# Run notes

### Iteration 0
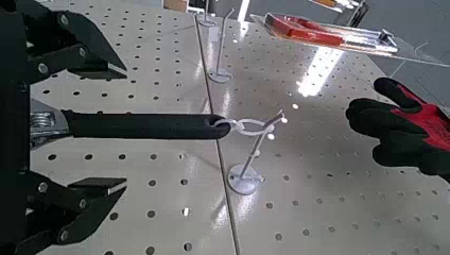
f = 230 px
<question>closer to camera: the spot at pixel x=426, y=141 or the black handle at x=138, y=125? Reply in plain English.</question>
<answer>In this photo, of the spot at pixel x=426, y=141 and the black handle at x=138, y=125, the one closer to the camera is the black handle at x=138, y=125.</answer>
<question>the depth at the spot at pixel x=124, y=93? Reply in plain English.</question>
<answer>From the look of it, the spot at pixel x=124, y=93 is 10.9 inches from the camera.</answer>

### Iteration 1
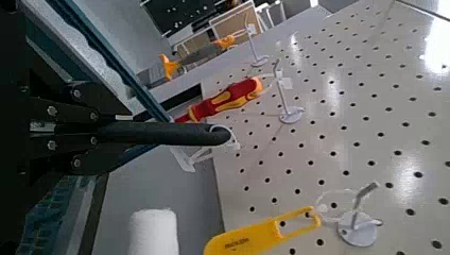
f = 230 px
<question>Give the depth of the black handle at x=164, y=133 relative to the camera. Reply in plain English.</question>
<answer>From the viewpoint of this photo, the black handle at x=164, y=133 is 5.1 inches away.</answer>
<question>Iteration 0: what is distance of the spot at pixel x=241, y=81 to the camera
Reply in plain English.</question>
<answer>From the look of it, the spot at pixel x=241, y=81 is 13.8 inches from the camera.</answer>
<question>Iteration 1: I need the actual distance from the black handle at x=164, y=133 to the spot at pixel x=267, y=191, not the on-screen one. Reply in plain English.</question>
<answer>The distance from the black handle at x=164, y=133 to the spot at pixel x=267, y=191 is 7.5 inches.</answer>
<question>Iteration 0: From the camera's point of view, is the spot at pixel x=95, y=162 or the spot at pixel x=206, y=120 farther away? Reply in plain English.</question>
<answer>From the camera's viewpoint, the farther of the spot at pixel x=206, y=120 and the spot at pixel x=95, y=162 is the spot at pixel x=95, y=162.</answer>
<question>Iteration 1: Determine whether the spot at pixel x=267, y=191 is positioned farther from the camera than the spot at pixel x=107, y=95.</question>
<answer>yep</answer>
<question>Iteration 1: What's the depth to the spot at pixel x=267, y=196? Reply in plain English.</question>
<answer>The spot at pixel x=267, y=196 has a depth from the camera of 10.9 inches.</answer>
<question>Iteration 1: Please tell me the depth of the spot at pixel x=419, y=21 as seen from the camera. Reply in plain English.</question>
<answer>The depth of the spot at pixel x=419, y=21 is 14.0 inches.</answer>
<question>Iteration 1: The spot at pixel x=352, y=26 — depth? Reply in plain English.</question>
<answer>The range from the camera to the spot at pixel x=352, y=26 is 16.3 inches.</answer>
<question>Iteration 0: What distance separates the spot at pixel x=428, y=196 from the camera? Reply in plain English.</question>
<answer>The range from the camera to the spot at pixel x=428, y=196 is 11.1 inches.</answer>
